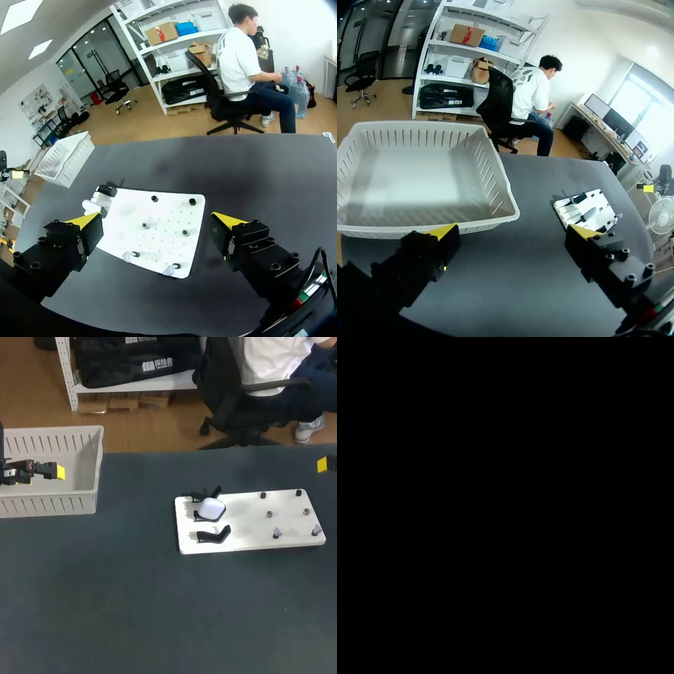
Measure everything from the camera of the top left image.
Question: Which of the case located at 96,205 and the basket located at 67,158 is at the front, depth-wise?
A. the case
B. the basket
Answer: A. the case

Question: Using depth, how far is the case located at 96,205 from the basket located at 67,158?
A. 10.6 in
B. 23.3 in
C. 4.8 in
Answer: A. 10.6 in

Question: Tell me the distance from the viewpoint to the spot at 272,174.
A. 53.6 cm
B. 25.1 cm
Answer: B. 25.1 cm

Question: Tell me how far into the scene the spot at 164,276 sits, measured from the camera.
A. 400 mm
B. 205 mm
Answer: B. 205 mm

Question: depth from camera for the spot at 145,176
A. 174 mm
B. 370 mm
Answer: B. 370 mm

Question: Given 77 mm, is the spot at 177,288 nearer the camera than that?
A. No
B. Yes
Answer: A. No

